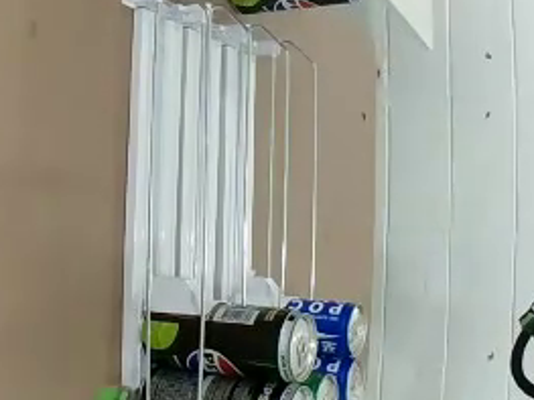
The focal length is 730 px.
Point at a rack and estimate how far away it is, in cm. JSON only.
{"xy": [197, 57], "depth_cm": 69.5}
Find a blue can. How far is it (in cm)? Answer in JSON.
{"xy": [342, 323], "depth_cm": 68.3}
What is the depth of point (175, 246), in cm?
65.7
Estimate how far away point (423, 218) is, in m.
2.078
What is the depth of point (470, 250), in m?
2.007
